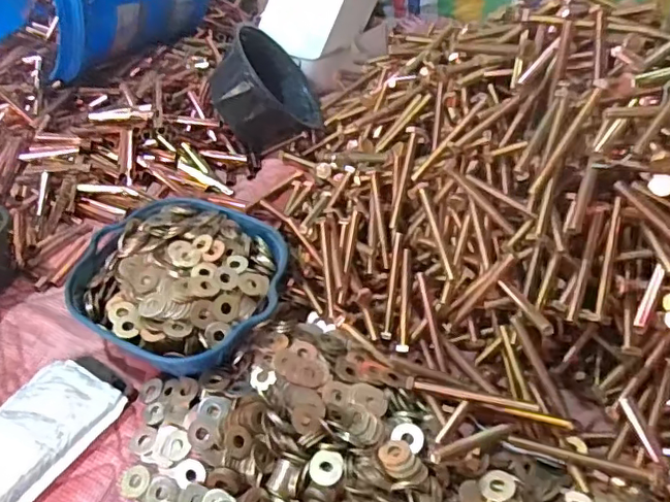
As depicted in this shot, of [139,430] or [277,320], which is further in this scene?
[277,320]

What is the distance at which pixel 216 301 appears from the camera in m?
0.524

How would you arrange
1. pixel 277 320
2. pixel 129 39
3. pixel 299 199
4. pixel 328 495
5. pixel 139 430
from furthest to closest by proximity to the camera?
pixel 129 39 > pixel 299 199 > pixel 277 320 > pixel 139 430 > pixel 328 495

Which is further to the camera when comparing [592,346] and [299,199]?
[299,199]

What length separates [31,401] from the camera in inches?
20.23

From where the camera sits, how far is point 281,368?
513 mm

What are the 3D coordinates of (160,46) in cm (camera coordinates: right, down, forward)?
(-27.0, -31.6, 88.0)

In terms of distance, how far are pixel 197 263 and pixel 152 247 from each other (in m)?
0.055

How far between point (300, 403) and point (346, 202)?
233mm

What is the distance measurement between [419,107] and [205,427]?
0.385 metres

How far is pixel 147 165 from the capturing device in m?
0.739

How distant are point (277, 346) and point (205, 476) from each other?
124 millimetres

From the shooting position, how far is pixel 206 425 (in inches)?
19.20

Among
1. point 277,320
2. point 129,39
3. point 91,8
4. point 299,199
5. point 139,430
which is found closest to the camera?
point 139,430

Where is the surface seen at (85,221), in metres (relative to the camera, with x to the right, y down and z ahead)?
(-0.306, -0.036, 0.695)

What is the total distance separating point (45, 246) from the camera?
0.657 m

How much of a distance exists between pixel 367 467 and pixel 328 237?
22.2 centimetres

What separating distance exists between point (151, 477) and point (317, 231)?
272 mm

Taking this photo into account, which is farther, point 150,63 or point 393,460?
point 150,63

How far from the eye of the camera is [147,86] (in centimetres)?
81.6

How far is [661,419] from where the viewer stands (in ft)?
1.690

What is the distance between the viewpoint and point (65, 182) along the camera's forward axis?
70.4cm

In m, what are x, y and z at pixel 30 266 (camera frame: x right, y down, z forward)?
(-0.344, 0.018, 0.636)
